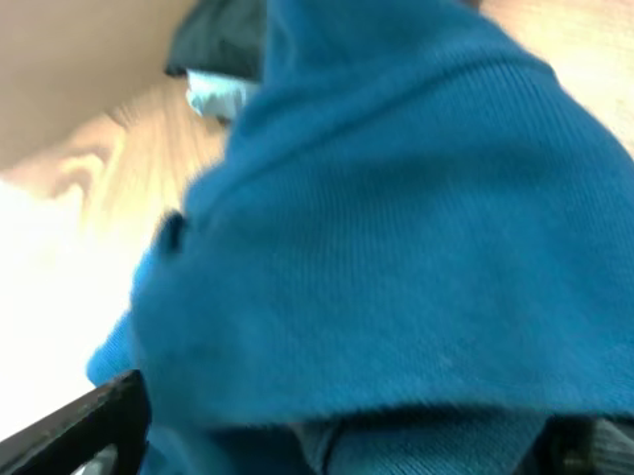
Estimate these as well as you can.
1. What's the depth of the surface at (61,378) in this frame (centimeters)? Round it. Number only.
28
2. How much distance lies between the surface at (136,90) and the surface at (544,273), point to point (centimeters)? Round it. Number only.
70
3. Does the gap between the lens and the surface at (75,392) exceed 45 cm? Return a boolean.
False
4. Tell me the distance between the camera and the surface at (49,178). (in centimeters) Round it. Number only.
56
5. Depth check: is the surface at (136,90) in front of the surface at (544,273) from the camera's point of view? Return a boolean.
False
6. In this picture, how far from the camera is the surface at (41,63) (centimeters)? Round it. Number only.
61
